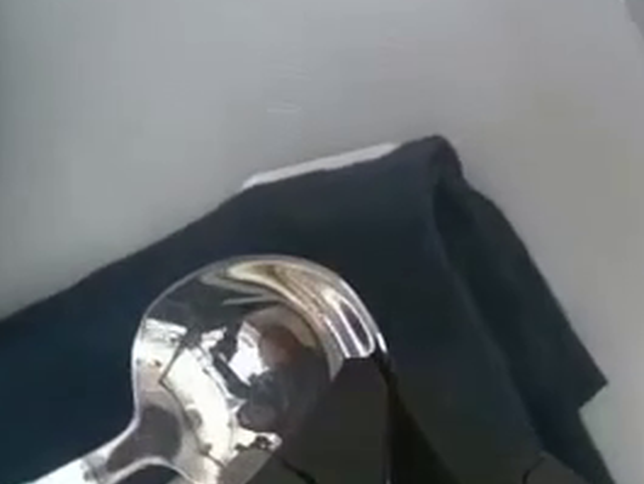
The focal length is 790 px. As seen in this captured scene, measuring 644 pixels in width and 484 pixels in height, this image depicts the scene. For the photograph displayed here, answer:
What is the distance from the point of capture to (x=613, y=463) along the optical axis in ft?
0.51

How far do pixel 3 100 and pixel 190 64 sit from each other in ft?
0.13

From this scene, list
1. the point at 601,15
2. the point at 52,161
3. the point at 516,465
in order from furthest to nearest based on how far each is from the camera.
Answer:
the point at 52,161 > the point at 601,15 > the point at 516,465

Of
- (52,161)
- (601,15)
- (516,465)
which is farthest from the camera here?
(52,161)

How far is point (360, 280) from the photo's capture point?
13.7 centimetres

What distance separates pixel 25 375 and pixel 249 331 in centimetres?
5.6

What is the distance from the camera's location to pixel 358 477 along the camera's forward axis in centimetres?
7.0

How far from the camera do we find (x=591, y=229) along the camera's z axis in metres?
0.15

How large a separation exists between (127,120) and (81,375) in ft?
0.17

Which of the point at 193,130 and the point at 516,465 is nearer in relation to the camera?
the point at 516,465

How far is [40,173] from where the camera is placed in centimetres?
16.0

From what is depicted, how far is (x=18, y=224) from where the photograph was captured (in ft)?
0.53

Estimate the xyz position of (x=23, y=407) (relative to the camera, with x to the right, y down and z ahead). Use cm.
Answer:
(-6.0, 3.3, 15.7)

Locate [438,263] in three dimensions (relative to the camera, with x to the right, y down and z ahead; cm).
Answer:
(2.0, 0.4, 13.4)

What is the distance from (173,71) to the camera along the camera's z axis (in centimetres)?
15.1

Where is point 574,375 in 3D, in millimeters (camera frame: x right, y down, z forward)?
(45, 24, 142)

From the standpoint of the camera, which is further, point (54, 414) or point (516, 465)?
point (54, 414)

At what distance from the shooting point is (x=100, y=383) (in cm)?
15.3

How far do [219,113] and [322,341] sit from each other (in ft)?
0.17

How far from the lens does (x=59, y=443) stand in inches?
6.17

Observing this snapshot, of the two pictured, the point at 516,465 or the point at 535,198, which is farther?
the point at 535,198

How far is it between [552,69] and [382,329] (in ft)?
0.18
